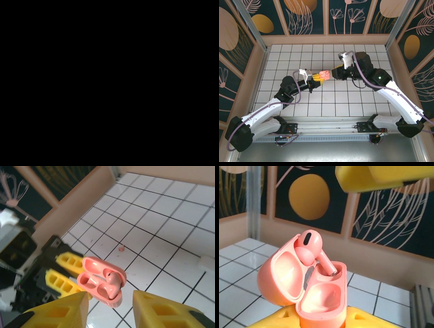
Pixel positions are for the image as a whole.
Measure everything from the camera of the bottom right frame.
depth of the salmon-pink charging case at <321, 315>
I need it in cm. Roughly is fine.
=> ~8 centimeters
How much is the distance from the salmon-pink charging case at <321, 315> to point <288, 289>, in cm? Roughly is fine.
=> ~2 centimeters
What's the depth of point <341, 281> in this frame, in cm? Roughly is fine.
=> ~10 centimeters
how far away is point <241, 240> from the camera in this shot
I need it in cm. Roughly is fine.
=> ~82 centimeters
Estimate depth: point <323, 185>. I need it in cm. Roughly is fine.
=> ~73 centimeters
